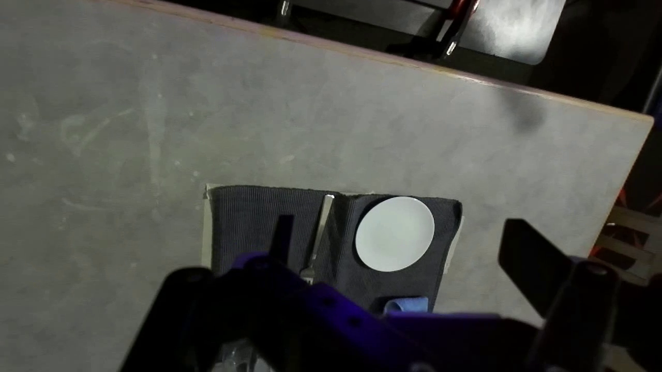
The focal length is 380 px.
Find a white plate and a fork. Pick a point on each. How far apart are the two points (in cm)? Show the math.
White plate: pixel (396, 226), depth ≈ 63.7 cm
Fork: pixel (329, 197), depth ≈ 59.3 cm
Difference across the image ≈ 12.3 cm
Depth difference = 63.7 - 59.3 = 4.4 cm
Straight-line distance = √(difference across the image² + depth difference²) = √(12.3² + 4.4²) = 13.1 cm
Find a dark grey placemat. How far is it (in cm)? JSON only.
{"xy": [249, 207], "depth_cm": 56.5}
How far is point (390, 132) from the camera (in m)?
0.58
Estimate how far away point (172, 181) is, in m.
0.53
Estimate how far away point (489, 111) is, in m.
0.61
